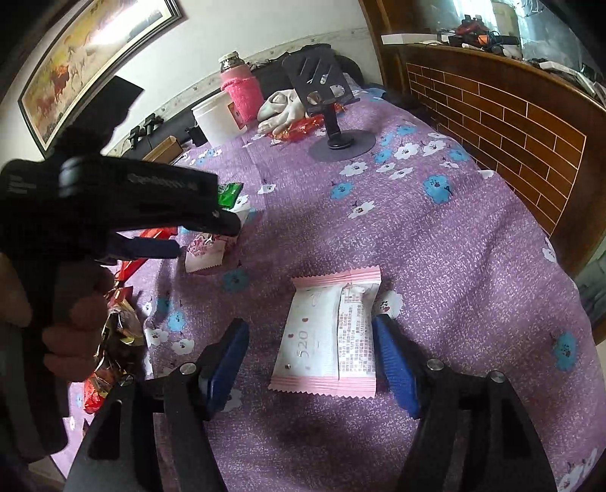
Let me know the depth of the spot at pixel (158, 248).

0.179 metres.

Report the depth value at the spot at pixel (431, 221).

0.134 metres.

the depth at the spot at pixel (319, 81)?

0.195 metres.

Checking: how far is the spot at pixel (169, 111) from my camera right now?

1.238 metres.

